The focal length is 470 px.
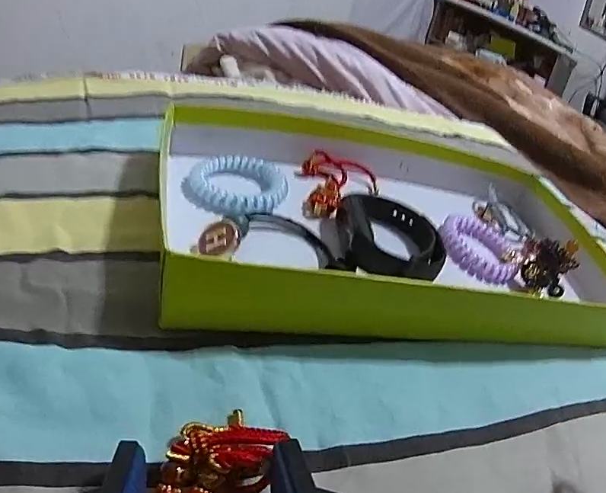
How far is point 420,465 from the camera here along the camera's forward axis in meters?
0.145

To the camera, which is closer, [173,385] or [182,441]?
[182,441]

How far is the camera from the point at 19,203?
7.90 inches

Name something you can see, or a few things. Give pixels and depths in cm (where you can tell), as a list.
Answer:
- purple coil hair tie (479,248)
- pale blue coil hair tie (236,185)
- black wristband (389,234): 25.2 cm
- shallow green box (365,303): 17.0 cm

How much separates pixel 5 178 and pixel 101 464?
17.8 centimetres

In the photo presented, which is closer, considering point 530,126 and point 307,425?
point 307,425

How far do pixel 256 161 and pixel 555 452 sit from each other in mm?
214

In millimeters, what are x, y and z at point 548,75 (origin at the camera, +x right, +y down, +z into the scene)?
(1261, -893, 2020)

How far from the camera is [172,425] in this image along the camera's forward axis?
131mm

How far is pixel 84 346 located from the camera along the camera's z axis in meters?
0.144

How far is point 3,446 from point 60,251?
94 millimetres

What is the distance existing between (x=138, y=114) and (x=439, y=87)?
52.1cm

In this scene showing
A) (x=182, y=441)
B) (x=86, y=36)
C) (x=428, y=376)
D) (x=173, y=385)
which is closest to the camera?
(x=182, y=441)

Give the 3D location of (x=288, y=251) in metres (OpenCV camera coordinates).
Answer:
(-0.006, 0.002, 0.215)

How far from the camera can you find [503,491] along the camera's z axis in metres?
0.144

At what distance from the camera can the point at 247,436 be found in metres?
0.120

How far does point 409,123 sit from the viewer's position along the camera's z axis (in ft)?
1.444

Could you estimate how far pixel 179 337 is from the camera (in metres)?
0.160
